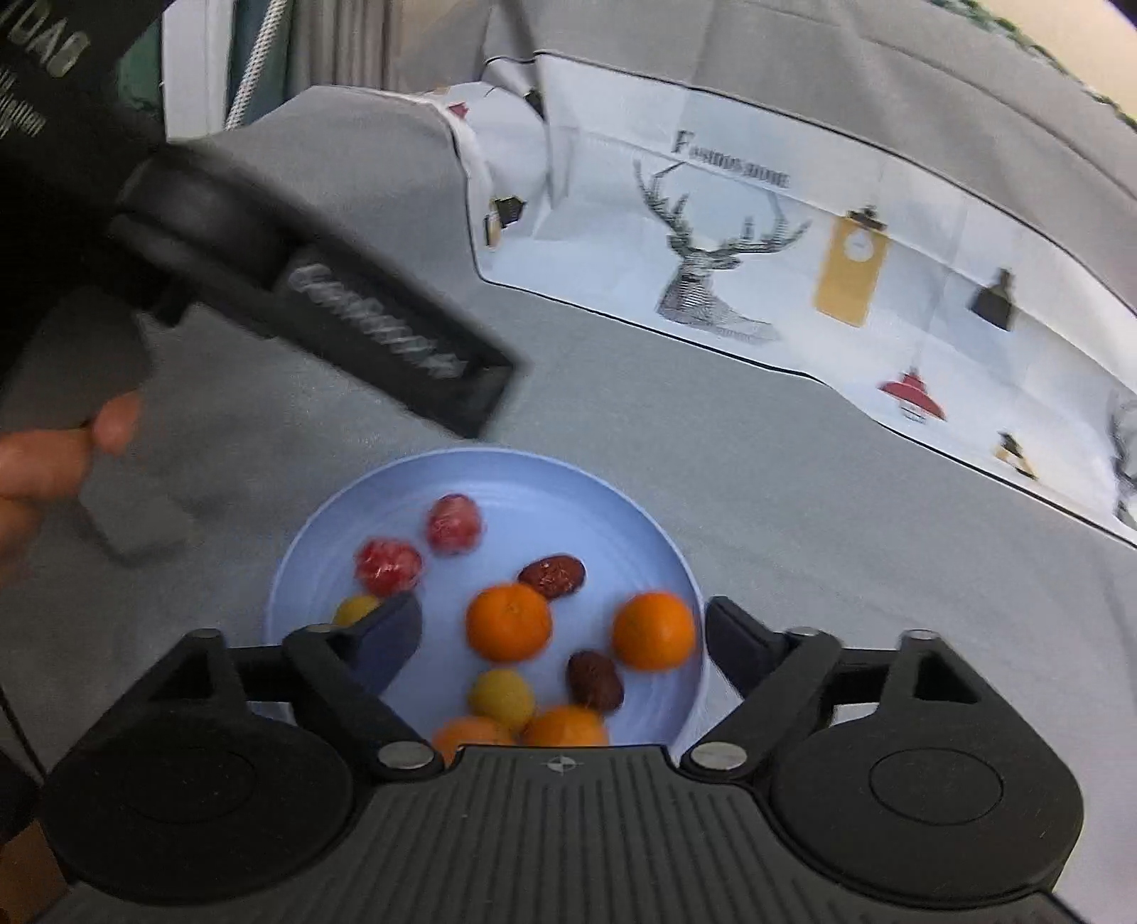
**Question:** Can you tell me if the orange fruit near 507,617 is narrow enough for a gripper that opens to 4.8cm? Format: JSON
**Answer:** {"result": true}

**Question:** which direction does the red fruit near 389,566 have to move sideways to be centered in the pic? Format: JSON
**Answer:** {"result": "right"}

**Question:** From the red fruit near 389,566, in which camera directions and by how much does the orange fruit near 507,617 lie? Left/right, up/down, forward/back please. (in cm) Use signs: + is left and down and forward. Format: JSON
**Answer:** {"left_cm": -5.5, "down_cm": 1.9, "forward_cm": -1.0}

